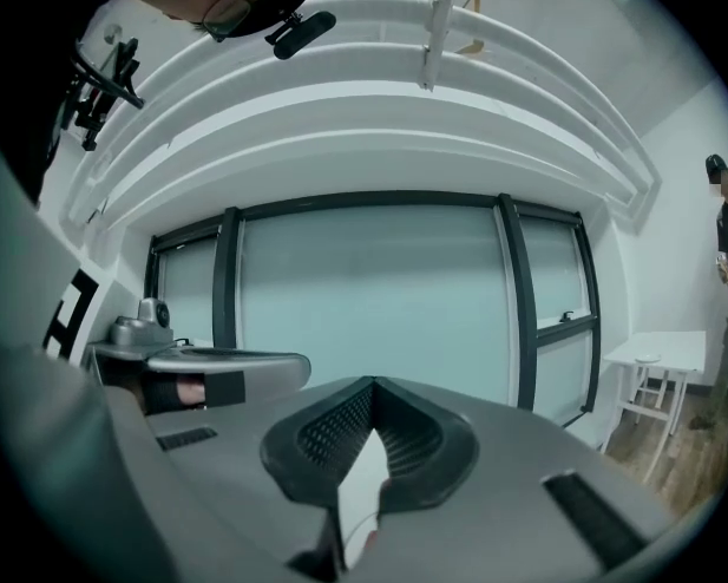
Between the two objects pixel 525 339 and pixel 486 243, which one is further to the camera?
pixel 486 243

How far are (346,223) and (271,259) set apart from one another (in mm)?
448

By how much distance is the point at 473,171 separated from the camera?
68.7cm

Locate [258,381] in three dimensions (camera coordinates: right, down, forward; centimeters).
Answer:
(-6.4, 5.4, 9.3)

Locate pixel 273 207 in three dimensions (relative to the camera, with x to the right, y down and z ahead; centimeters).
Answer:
(-51.1, -47.2, 89.6)

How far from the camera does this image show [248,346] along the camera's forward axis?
2.850 feet

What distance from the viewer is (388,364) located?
845 millimetres

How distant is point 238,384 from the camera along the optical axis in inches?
3.21

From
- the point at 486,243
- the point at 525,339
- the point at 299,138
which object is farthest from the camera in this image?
the point at 486,243

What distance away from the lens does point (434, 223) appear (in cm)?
91.7

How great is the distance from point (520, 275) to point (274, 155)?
1.342m

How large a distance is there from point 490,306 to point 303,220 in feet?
3.751

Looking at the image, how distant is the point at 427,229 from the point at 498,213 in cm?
49.6

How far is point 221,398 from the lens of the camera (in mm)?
73

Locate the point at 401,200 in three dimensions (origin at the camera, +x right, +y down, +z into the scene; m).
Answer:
(0.201, -0.497, 0.897)

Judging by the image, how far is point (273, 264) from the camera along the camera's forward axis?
91.3 cm

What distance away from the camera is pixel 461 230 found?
911 mm

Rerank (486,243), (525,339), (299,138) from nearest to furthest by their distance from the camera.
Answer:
(299,138) → (525,339) → (486,243)

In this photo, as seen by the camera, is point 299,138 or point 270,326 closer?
point 299,138

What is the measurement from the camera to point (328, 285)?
89.4 cm

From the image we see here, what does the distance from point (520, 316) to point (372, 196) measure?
1.052 meters

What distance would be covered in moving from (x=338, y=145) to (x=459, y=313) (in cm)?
96.9

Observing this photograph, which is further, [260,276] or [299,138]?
[260,276]
